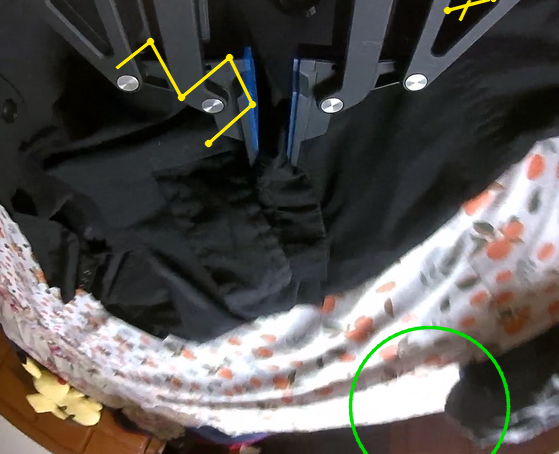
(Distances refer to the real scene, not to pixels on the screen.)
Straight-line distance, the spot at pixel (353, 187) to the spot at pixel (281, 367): 27.5 cm.
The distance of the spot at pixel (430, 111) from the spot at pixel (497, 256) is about 15.2 cm.
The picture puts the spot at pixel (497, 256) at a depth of 18.3 cm.
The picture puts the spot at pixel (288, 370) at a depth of 33.0 cm.
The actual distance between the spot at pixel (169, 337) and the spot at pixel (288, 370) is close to 17.4 cm.
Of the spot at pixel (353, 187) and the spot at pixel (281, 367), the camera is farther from the spot at pixel (281, 367).
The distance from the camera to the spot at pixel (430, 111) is 12.3 cm.
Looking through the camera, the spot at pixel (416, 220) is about 16.2 cm away.
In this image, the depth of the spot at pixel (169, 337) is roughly 34.7 cm.
